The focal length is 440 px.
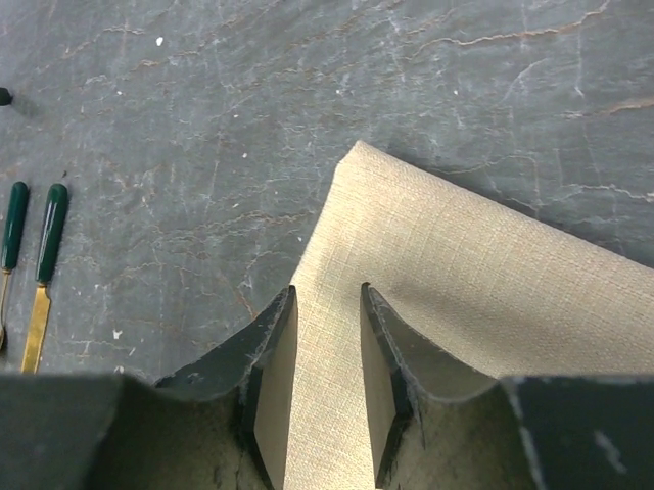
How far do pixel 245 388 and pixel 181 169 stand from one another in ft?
0.747

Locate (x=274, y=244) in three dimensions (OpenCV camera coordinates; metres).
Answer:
(-0.026, 0.000, 0.218)

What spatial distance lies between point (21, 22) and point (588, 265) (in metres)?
0.601

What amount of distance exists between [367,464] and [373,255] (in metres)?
0.081

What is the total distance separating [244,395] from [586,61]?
0.490 feet

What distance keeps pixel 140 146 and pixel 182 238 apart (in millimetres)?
87

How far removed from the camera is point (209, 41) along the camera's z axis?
0.890 feet

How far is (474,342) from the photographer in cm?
14.8

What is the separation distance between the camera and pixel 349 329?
0.175 m

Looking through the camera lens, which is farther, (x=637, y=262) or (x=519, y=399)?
(x=637, y=262)

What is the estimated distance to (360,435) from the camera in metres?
0.172

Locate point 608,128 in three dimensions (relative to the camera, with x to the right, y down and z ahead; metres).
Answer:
(0.089, -0.037, 0.137)

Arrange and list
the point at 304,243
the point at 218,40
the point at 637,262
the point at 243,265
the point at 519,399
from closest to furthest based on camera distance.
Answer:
the point at 519,399
the point at 637,262
the point at 304,243
the point at 243,265
the point at 218,40

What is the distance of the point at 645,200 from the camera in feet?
0.424

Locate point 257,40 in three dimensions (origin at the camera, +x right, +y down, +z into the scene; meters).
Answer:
(-0.039, -0.113, 0.244)

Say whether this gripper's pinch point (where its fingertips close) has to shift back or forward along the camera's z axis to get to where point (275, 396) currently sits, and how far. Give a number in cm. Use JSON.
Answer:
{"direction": "back", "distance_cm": 6.1}

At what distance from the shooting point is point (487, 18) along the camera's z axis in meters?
0.165

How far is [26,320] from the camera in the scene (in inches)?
15.21

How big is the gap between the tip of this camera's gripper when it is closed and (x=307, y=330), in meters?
0.039

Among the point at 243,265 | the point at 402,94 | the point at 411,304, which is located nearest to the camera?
the point at 411,304

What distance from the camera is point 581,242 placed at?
0.438 feet

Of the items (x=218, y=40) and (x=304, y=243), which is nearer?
(x=304, y=243)

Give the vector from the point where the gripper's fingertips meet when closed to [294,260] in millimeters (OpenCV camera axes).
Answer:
(-16, -10, 59)

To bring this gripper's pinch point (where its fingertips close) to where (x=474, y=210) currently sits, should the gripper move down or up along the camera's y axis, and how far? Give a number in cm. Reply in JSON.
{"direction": "up", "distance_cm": 2.9}

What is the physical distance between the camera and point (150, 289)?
0.277 meters

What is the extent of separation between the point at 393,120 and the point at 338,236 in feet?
0.179

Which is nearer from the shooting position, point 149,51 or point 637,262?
point 637,262
